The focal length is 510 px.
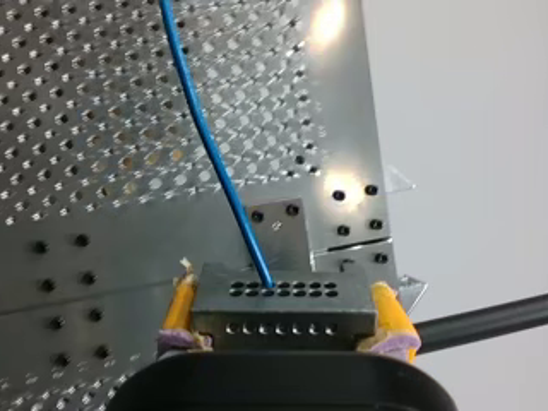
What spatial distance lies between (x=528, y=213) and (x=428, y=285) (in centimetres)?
12.1

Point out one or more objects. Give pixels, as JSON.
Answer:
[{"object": "grey connector block", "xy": [281, 315]}]

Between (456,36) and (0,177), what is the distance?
0.405 m

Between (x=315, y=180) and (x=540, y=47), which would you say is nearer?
(x=315, y=180)

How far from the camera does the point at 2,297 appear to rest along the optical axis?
15.68 inches

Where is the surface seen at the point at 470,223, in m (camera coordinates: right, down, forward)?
(0.187, 0.017, 0.491)

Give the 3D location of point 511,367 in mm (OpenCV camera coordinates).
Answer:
(236, 161, 509)

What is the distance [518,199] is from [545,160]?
0.157 feet

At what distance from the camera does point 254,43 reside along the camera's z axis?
1.392 feet

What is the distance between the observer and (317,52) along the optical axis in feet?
1.415

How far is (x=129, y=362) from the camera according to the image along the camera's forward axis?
0.416m

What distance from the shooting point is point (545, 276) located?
1.675 feet

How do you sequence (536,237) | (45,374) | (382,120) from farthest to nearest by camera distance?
(536,237) > (382,120) > (45,374)

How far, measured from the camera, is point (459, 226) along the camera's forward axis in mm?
489

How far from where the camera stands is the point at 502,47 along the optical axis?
48.4 centimetres

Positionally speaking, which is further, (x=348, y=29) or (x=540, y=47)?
(x=540, y=47)

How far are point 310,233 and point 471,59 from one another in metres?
0.225

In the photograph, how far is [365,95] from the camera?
0.440 m
